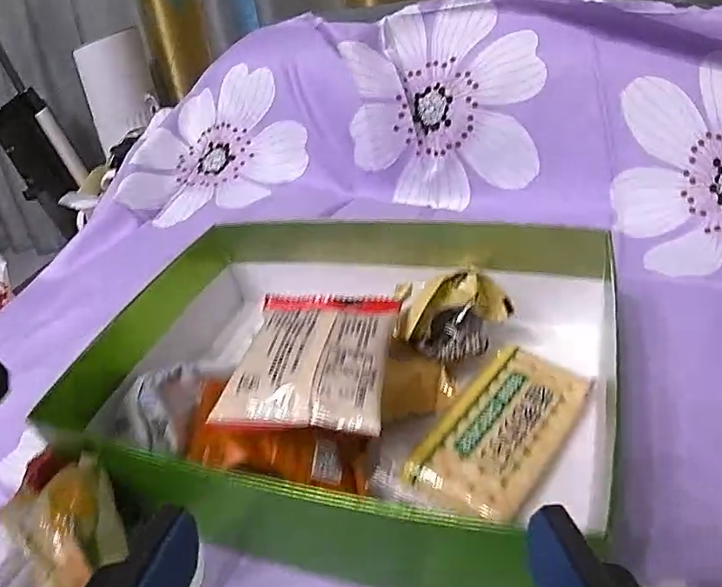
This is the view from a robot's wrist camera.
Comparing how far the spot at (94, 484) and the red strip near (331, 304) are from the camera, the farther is the red strip near (331, 304).
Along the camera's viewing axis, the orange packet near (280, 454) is 22.2cm out.
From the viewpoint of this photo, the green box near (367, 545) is 17.1cm away.
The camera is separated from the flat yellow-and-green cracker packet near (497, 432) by 23.4cm.
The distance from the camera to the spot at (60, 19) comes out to 117.3cm.
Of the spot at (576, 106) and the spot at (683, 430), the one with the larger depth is the spot at (576, 106).
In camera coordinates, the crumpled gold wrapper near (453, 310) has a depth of 27.3cm.
